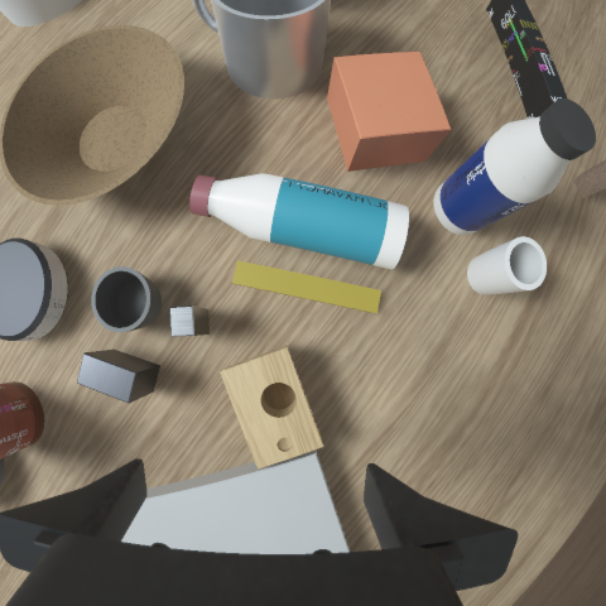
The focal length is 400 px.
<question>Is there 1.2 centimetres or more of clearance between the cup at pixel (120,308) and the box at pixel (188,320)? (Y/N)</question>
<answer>Y</answer>
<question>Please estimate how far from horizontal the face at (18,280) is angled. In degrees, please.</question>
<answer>about 0°</answer>
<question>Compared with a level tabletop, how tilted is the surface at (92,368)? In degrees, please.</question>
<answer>about 0°</answer>
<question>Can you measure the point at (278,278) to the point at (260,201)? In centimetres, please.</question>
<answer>about 6.3 centimetres</answer>
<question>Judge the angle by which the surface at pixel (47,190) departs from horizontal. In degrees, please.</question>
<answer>about 54°</answer>
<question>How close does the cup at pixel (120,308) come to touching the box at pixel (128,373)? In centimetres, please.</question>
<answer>about 1.9 centimetres</answer>
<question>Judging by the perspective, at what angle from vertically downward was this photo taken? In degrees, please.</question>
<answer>about 4°</answer>
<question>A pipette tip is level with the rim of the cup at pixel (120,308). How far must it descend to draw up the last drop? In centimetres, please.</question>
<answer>about 3.4 centimetres</answer>
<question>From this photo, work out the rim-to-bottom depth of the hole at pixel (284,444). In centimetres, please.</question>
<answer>about 0.4 centimetres</answer>
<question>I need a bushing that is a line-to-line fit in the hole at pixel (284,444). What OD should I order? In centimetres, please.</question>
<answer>about 1.0 centimetres</answer>
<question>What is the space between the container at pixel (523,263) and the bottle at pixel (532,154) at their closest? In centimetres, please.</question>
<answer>about 1.7 centimetres</answer>
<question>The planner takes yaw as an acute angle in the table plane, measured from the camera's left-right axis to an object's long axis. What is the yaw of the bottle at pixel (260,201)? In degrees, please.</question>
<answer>about 12°</answer>
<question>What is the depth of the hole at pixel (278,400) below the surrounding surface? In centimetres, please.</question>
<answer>about 2.8 centimetres</answer>
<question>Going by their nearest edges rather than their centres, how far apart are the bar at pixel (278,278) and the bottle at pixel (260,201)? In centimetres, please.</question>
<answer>about 1.8 centimetres</answer>
